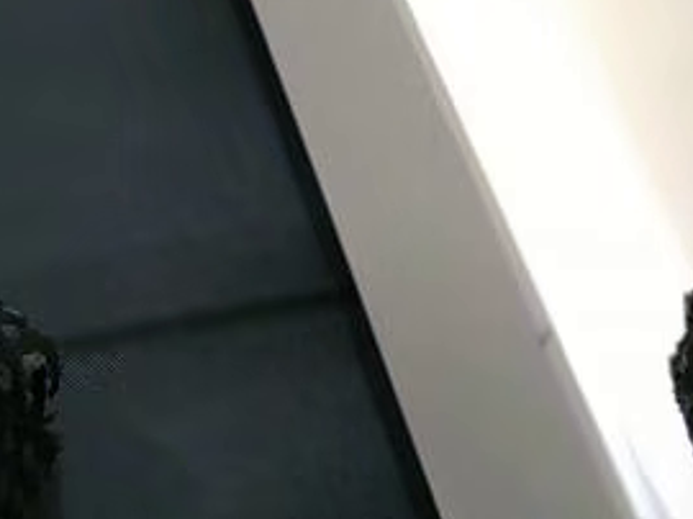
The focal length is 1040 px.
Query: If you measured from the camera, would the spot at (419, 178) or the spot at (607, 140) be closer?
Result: The spot at (419, 178).
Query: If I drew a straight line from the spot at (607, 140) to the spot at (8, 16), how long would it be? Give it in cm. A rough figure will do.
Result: Approximately 9 cm.
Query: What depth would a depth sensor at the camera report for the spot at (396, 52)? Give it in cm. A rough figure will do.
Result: Approximately 11 cm.
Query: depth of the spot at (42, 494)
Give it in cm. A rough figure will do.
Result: Approximately 11 cm.
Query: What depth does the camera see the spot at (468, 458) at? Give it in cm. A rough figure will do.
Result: Approximately 10 cm.
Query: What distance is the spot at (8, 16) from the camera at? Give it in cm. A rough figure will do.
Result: Approximately 15 cm.
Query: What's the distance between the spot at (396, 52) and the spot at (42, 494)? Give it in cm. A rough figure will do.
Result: Approximately 6 cm.
